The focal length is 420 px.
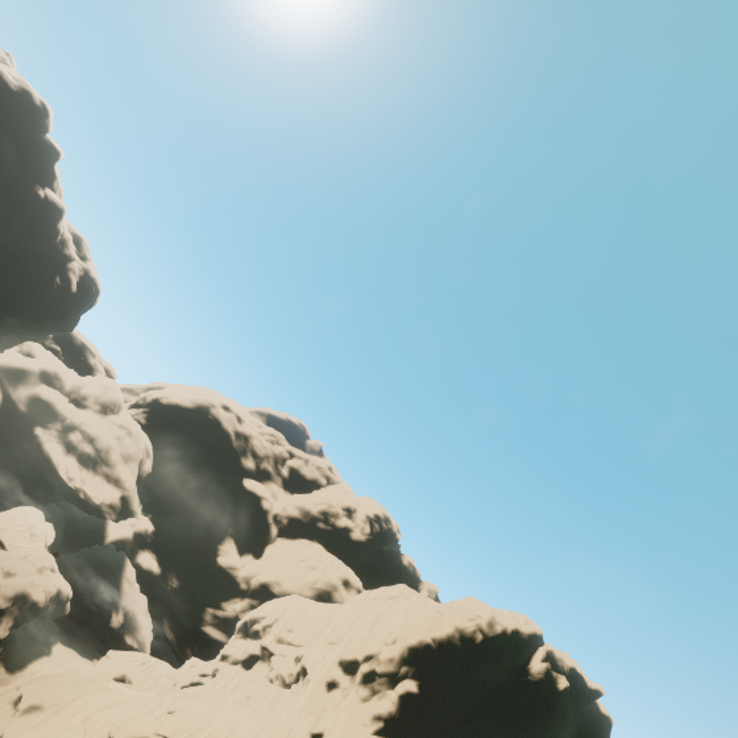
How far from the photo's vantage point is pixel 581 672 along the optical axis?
45.2 meters

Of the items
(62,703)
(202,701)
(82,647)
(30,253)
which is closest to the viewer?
(62,703)

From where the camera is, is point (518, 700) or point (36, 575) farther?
point (36, 575)

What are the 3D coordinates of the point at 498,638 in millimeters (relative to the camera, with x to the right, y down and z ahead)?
(13319, 27809, 42125)

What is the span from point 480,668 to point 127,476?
64852mm

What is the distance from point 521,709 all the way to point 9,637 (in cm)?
5359

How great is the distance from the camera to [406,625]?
45198 mm

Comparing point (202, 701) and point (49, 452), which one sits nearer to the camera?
point (202, 701)

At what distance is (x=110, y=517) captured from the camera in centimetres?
6747

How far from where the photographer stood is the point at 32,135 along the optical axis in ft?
166

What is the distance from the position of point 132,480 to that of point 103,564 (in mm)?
14426

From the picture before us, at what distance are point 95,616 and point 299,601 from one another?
3197 cm

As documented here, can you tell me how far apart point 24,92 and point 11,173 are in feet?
27.6

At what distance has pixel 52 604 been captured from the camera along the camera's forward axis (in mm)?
49647

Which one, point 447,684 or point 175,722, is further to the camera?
point 447,684

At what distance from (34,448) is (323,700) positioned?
62.6 m

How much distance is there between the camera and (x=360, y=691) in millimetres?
40599

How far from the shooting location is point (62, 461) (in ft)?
224

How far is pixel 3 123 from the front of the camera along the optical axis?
4634 cm

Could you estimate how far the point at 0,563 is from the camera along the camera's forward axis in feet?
148

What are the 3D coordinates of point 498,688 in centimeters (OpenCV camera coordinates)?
(1257, 3109, 3954)

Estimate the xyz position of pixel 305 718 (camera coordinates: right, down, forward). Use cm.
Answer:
(-604, 3319, 3838)

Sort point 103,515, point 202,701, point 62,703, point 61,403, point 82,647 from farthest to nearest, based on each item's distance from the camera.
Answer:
point 61,403, point 103,515, point 82,647, point 202,701, point 62,703
